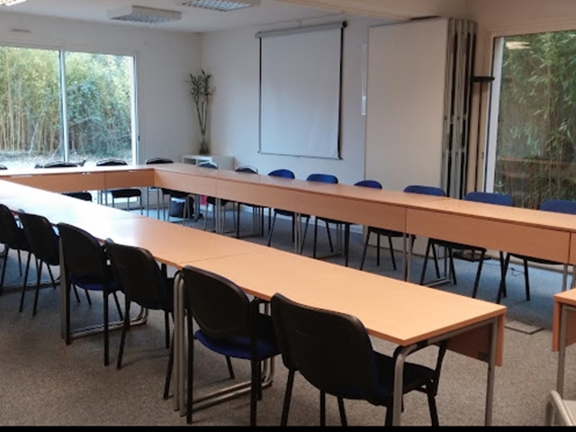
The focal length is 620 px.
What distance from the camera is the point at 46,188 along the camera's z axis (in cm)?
685

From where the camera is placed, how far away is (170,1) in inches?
276

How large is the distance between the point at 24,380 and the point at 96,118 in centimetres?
666

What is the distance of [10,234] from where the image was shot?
4.59 meters

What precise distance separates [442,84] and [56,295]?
4.14 meters

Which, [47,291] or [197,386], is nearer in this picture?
[197,386]

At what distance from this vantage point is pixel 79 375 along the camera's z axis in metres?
3.46

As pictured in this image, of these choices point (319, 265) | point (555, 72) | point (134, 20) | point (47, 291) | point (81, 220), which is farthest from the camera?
point (134, 20)

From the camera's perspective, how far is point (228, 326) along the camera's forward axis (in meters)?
2.65

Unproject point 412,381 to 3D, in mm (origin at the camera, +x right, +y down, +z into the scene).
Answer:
(472, 625, 2363)

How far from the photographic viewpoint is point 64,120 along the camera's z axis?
29.9ft

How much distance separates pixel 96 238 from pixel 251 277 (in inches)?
50.0

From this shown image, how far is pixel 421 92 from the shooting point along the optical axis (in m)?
6.48

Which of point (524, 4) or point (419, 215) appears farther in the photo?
point (524, 4)

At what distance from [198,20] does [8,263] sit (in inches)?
172

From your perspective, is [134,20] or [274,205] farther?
[134,20]

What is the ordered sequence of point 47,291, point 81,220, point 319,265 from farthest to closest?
point 47,291 > point 81,220 > point 319,265

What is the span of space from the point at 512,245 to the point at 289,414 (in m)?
2.11

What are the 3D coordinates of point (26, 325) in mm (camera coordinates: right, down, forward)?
(-1790, 749, 4273)

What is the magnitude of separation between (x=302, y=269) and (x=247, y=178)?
12.7 feet

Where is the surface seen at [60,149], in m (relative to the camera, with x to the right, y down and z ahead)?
(-3.34, -0.97, 9.18)

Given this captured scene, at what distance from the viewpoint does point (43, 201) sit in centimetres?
507

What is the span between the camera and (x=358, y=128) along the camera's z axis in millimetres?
7902
